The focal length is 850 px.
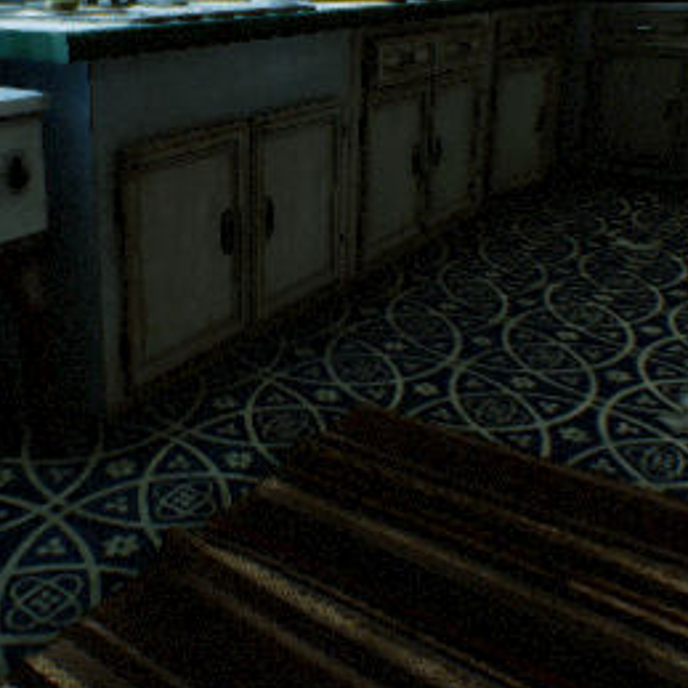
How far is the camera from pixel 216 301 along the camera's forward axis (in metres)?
2.65

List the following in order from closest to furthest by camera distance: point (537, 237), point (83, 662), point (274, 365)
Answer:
point (83, 662)
point (274, 365)
point (537, 237)

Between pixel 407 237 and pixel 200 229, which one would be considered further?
pixel 407 237

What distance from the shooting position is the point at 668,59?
4938 millimetres

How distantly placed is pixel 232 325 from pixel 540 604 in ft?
4.14

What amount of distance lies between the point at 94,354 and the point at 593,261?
2441mm

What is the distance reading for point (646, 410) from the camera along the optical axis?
2721mm

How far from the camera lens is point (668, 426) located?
2642mm

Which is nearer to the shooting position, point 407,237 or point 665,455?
point 665,455

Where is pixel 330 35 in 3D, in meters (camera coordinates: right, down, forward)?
(-0.05, -1.08, 2.85)

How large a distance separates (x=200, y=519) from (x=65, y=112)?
1058 millimetres

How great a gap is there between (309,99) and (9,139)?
1.24 m

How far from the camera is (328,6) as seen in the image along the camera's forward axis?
3038 mm

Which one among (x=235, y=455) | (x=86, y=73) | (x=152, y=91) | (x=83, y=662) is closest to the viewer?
(x=83, y=662)

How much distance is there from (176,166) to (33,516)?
0.99m

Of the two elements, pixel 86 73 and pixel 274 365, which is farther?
pixel 274 365

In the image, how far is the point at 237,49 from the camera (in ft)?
7.96

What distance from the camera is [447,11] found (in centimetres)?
353

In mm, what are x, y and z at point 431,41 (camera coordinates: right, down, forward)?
(347, -1250, 3406)

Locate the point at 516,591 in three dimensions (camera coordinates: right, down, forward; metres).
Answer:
(0.33, 0.48, 1.93)

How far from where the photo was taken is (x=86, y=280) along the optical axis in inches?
86.8

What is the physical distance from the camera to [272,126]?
8.69 ft

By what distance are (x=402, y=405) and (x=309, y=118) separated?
990 mm
